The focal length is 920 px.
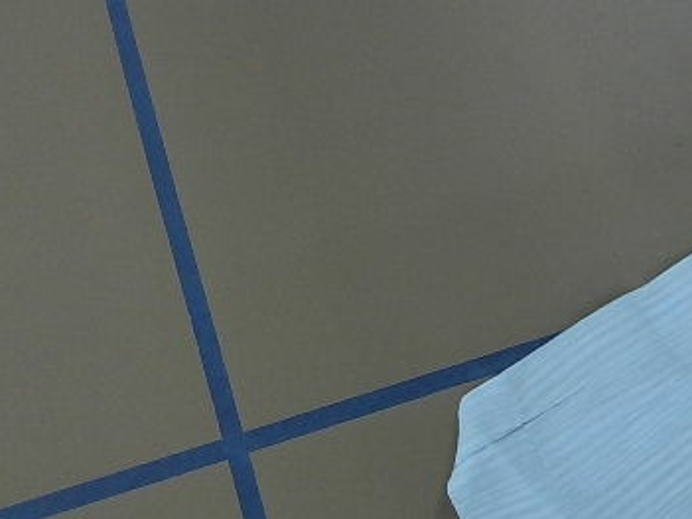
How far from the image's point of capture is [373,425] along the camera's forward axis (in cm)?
43.0

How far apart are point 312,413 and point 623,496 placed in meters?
0.150

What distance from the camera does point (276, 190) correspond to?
46.6 centimetres

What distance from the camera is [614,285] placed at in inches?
17.51

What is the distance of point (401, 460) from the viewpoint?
42.5 cm

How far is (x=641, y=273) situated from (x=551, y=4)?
0.154m

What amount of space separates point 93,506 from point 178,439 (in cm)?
4.7

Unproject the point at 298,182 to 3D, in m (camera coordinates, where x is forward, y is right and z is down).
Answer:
(0.466, -0.024, -0.039)

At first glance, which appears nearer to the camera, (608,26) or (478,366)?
(478,366)

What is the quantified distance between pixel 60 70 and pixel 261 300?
0.533 feet

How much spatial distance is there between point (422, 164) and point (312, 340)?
0.106 metres

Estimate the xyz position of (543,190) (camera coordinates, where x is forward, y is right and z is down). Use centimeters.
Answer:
(46.0, 10.0, -3.5)

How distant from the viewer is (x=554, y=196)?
0.459m

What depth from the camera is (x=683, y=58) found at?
1.569ft

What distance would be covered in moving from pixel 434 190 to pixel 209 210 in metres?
0.113

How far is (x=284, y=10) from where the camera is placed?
494mm

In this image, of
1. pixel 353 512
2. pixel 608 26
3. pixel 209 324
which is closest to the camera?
pixel 353 512

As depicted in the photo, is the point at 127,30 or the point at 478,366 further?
the point at 127,30

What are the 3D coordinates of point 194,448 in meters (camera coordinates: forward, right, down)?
(0.431, -0.070, 0.088)

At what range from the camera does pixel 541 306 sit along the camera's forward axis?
17.45 inches

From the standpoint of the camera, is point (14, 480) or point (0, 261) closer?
point (14, 480)

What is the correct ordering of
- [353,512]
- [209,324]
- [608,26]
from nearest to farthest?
[353,512] → [209,324] → [608,26]

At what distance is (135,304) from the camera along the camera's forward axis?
1.482ft
